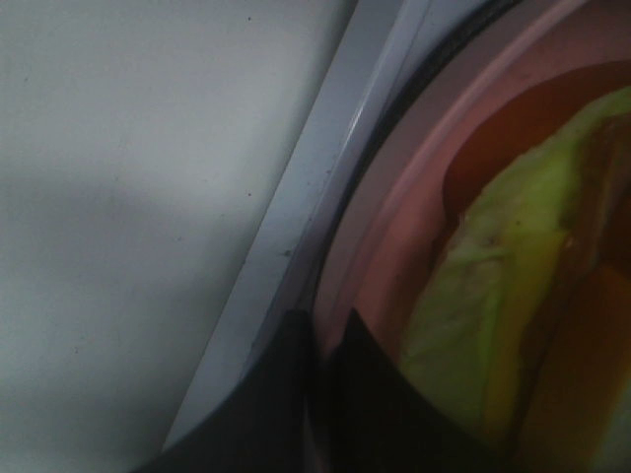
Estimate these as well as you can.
### Depth reading at the sandwich seen at <493, 296>?
a) 210 mm b) 124 mm c) 355 mm
b) 124 mm

### Depth reading at the plate seen at <394, 245>?
a) 122 mm b) 482 mm c) 959 mm d) 242 mm
a) 122 mm

### Depth reading at point <118, 397>?
a) 180 mm b) 112 mm
a) 180 mm

### Depth reading at point <373, 32>?
a) 152 mm b) 1199 mm c) 602 mm d) 302 mm
a) 152 mm

### Depth reading at point <317, 171>?
a) 530 mm b) 150 mm c) 282 mm
b) 150 mm

### Depth reading at point <9, 434>?
a) 166 mm b) 84 mm
a) 166 mm

### how far the plate seen at <394, 245> from the sandwich seen at <493, 296>
a) 17 mm b) 83 mm c) 48 mm d) 28 mm
d) 28 mm

